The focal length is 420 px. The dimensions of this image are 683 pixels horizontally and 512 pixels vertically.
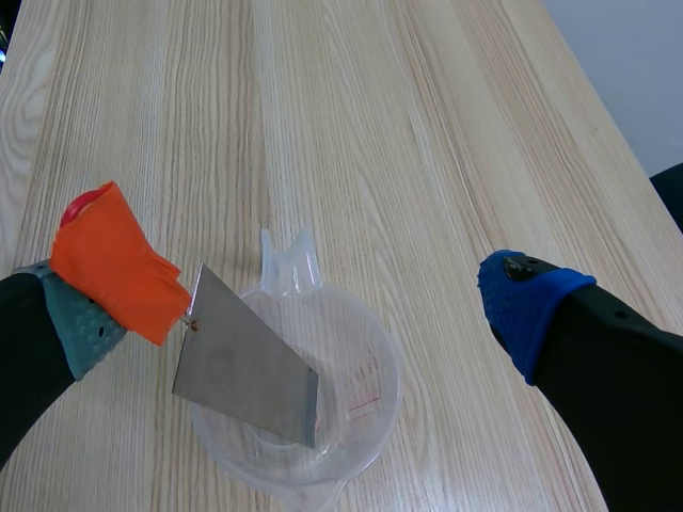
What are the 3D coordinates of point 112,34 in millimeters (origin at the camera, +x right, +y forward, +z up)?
(-212, 371, 198)

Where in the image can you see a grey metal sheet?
(247, 368)

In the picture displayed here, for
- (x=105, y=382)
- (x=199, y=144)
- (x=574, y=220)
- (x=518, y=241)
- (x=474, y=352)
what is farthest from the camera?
(x=574, y=220)

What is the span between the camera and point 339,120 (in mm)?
379

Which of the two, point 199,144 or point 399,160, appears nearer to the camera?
point 199,144

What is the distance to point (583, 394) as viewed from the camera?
80 mm

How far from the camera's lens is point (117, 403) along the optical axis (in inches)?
9.31

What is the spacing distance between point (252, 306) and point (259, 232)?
118mm

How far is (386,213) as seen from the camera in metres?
0.340

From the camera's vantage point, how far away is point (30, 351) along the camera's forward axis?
80mm

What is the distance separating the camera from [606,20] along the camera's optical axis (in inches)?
22.89

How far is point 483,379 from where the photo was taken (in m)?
0.291

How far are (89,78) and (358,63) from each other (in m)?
0.244

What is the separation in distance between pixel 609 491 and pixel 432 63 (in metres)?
0.452

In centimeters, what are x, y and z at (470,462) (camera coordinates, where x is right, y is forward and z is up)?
(7.8, 26.3, -13.2)

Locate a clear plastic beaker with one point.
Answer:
(368, 373)

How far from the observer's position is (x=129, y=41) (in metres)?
0.372

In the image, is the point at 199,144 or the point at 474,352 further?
the point at 199,144

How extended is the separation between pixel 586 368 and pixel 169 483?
0.228 m
